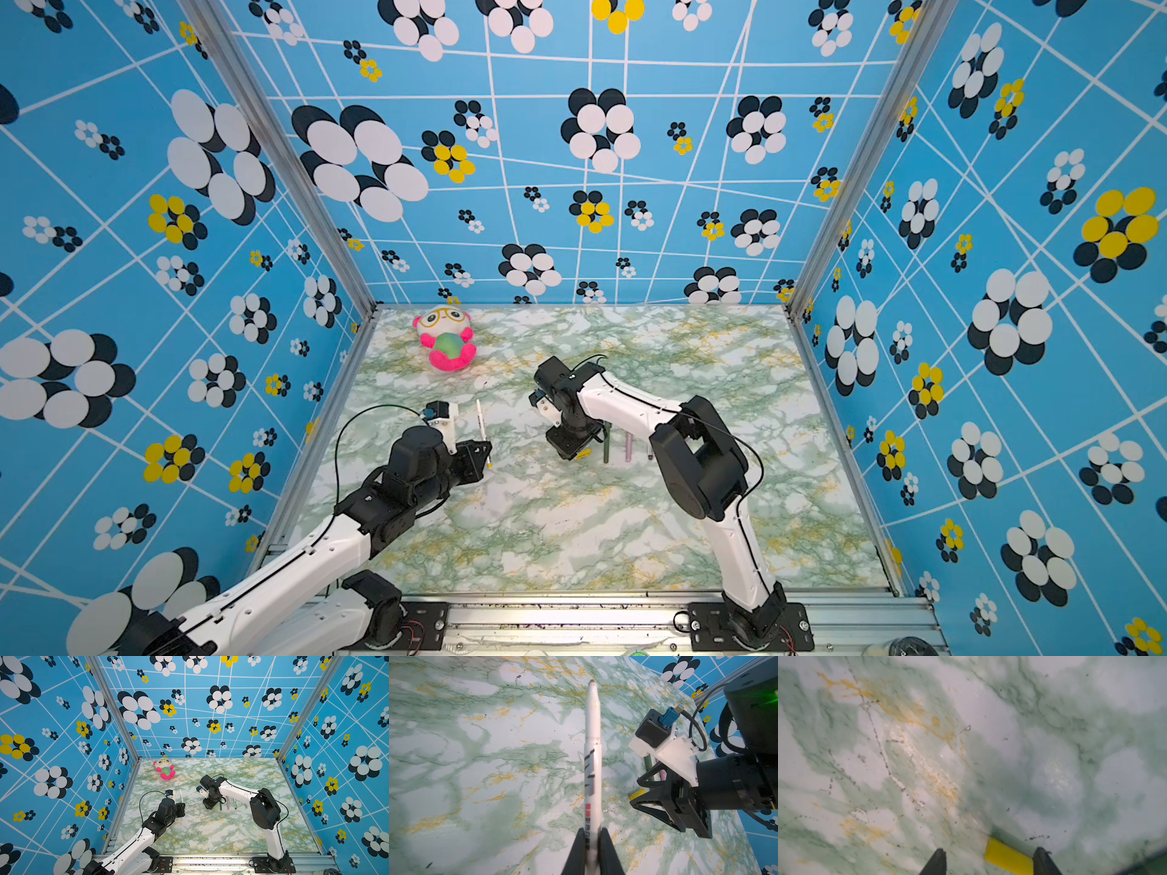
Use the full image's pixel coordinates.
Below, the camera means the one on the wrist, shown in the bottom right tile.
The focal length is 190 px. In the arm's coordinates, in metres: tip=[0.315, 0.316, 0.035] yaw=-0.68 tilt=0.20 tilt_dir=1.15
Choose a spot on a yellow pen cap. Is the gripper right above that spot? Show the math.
Yellow pen cap: at (1007, 861)
Spot straight below the gripper: (988, 828)
Offset right in the picture ≈ 0.012 m
Offset up in the picture ≈ -0.017 m
Picture right, in the arm's axes = (cos(yaw), sin(yaw)) = (cos(-0.68), sin(-0.68)) = (0.778, -0.629)
Picture up, in the arm's axes = (-sin(yaw), cos(yaw)) = (0.629, 0.778)
Move = offset right × picture right + offset up × picture up = 0.012 × (0.778, -0.629) + (-0.017) × (0.629, 0.778) = (-0.001, -0.021) m
New position = tip + move = (0.315, 0.316) + (-0.001, -0.021) = (0.314, 0.295) m
Length of the move = √((-0.001)² + (-0.021)²) = 0.021 m
Lined up (within 0.02 m)? 0.021 ≥ 0.02, so no
